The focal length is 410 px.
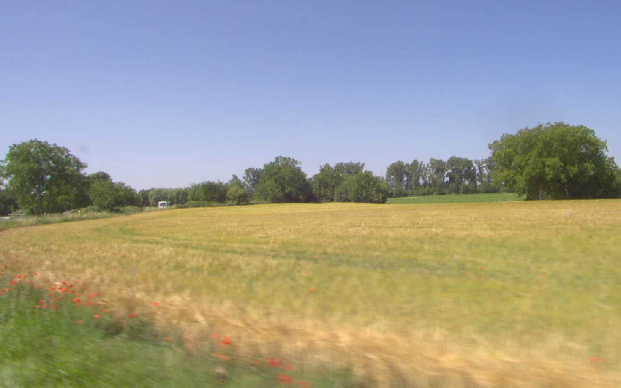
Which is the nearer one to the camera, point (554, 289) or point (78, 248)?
point (554, 289)

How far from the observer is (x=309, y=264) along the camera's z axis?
1088 cm

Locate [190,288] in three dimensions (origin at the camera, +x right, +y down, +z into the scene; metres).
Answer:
(-1.95, 1.50, 6.93)

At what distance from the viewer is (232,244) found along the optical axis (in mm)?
15734

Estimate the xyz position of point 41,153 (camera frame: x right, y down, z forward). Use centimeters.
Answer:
(-4167, -604, 6801)

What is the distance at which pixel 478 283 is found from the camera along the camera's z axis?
763 centimetres

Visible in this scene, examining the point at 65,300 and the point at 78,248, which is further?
the point at 78,248

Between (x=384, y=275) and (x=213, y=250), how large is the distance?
6.60m

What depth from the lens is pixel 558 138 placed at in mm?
75178

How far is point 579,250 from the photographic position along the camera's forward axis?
36.9 ft

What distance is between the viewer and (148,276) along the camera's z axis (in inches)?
332

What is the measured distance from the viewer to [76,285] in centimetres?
735

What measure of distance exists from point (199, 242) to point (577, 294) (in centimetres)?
1474

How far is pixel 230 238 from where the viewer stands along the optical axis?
18.8 meters

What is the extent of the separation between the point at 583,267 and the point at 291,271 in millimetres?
6637

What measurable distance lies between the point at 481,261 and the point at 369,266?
2.81 metres

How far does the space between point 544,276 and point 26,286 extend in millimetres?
10000

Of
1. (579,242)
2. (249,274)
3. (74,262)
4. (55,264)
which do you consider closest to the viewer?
(249,274)

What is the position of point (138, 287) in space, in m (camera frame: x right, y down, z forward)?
(-2.86, 1.51, 7.11)

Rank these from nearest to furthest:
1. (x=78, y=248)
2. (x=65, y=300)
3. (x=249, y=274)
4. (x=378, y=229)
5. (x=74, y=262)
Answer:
(x=65, y=300), (x=249, y=274), (x=74, y=262), (x=78, y=248), (x=378, y=229)

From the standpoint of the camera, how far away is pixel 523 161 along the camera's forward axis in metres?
77.5

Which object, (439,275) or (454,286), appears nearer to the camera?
(454,286)

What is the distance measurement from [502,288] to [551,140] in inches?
3226
